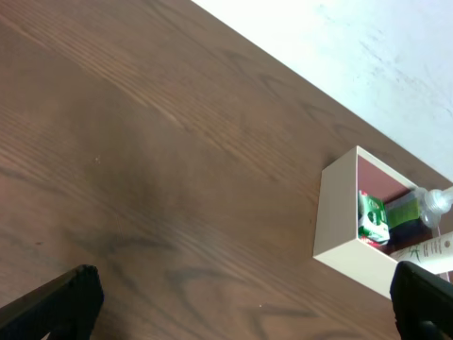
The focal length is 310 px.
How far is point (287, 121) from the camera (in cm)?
61.9
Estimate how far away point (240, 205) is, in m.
0.459
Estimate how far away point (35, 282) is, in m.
0.293
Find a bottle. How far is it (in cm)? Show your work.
Position in the image: (416, 211)
Edges: (417, 188), (435, 227)
Span in pixels = sqrt((435 - 417)^2 + (227 - 188)^2) = 43 px
Real span: about 7.0 cm
Depth = focal length * real span / span in pixels = 310 * 7.0 / 43 = 50.5 cm
